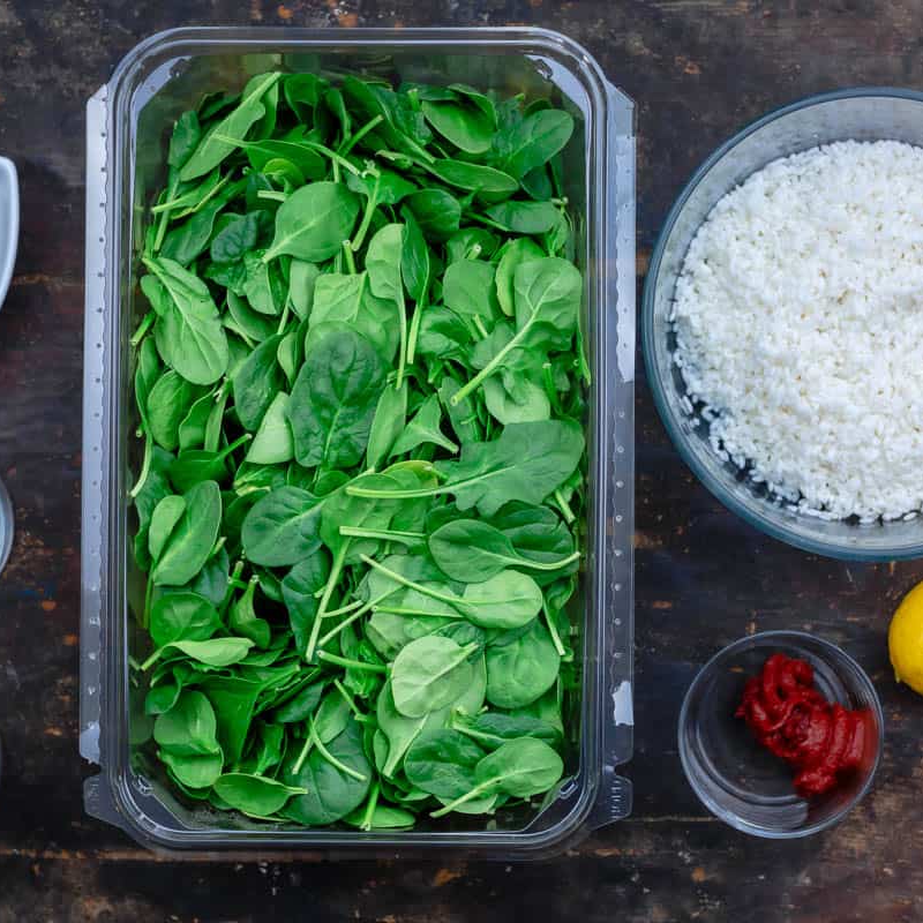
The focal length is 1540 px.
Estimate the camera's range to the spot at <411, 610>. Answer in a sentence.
I'd say 58.7 cm.
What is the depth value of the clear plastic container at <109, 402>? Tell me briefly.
Looks like 60.7 cm.
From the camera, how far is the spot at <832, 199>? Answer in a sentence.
The camera is 62.1 cm from the spot at <832, 199>.
